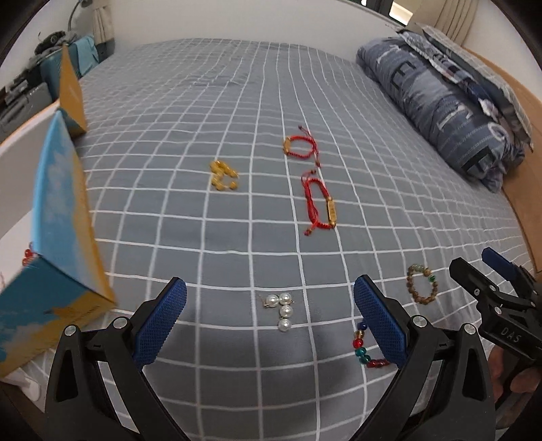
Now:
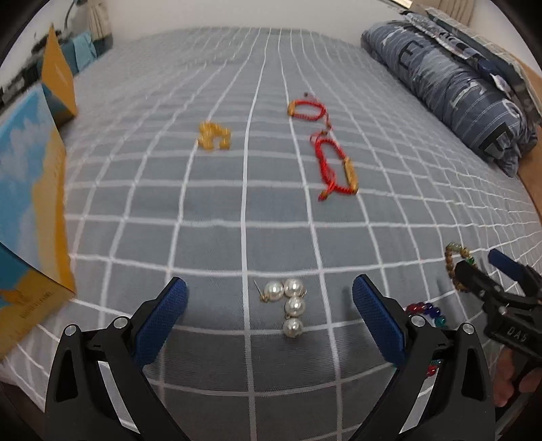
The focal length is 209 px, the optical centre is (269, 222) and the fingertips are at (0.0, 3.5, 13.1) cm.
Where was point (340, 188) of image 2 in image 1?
[322, 224]
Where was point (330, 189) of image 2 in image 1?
[314, 225]
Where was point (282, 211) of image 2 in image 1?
[278, 243]
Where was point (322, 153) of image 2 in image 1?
[310, 193]
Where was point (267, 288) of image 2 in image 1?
[268, 298]
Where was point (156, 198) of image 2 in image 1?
[182, 231]
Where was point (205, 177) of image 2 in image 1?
[219, 215]
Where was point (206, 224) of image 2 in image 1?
[223, 251]
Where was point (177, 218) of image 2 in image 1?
[200, 248]
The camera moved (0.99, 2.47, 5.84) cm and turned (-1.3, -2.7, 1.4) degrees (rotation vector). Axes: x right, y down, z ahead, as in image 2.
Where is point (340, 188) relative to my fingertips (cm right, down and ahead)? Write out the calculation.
Same point in image 1: (322, 224)
Lens distortion: small
With the camera's turn undone = (322, 224) rotated by (1.3, 2.7, -1.4) degrees = (333, 218)
Parallax in y = 218 - 188 = 30 px
Pixels from centre = 218 - 222 = -4 px
Depth = (focal length × move down - pixels from centre × move ahead) / parallax = (209 × 2.47 - (-4) × 5.84) / 30 = (516.23 - (-23.36)) / 30 = 539.59 / 30 = 18.0 cm
Right of the camera ≈ 6.4 cm
Down from the camera ≈ -3.1 cm
From the fingertips = (right, down, depth) - fingertips = (6.4, -3.1, 18.0) - (0.0, 3.5, 13.1) = (6.4, -6.6, 4.9) cm
Would closing now pinch that exact spot? no
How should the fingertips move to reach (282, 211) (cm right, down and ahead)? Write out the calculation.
Same point in image 1: (278, 243)
Lens distortion: small
With the camera's turn undone = (278, 243) rotated by (1.3, 2.7, -1.4) degrees = (288, 238)
Parallax in y = 238 - 211 = 27 px
Pixels from centre = 238 - 222 = 16 px
Depth = (focal length × move down - pixels from centre × move ahead) / parallax = (209 × 2.47 - 16 × 5.84) / 27 = (516.23 - 93.44) / 27 = 422.79 / 27 = 15.7 cm
Right of the camera = (x - centre x) × depth / focal length = (282 - 269) × 15.7 / 209 = 1.0 cm
Down from the camera = (y - centre y) × depth / focal length = (211 - 222) × 15.7 / 209 = -0.8 cm
From the fingertips = (right, down, depth) - fingertips = (1.0, -0.8, 15.7) - (0.0, 3.5, 13.1) = (1.0, -4.3, 2.6) cm
Would closing now pinch that exact spot? no
